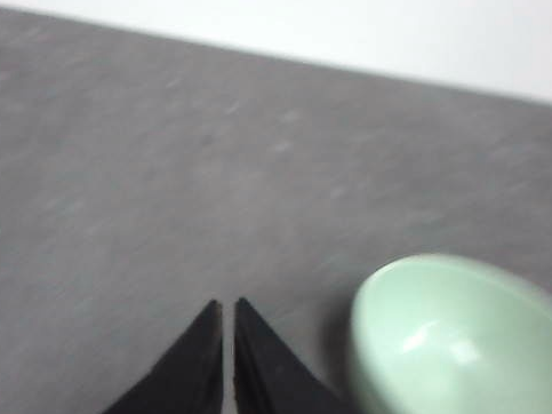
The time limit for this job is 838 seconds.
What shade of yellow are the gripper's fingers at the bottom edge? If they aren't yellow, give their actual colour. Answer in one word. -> Black
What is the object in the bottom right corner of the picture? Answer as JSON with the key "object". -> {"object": "bowl"}
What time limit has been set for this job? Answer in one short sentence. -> The time limit is 838 seconds.
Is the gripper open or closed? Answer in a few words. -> Nearly closed, with a small gap
How far from the tips of my gripper is the green bowl seen at column 461, row 360, in cm? No need to be exact. Don't use digits. -> twenty-four centimetres
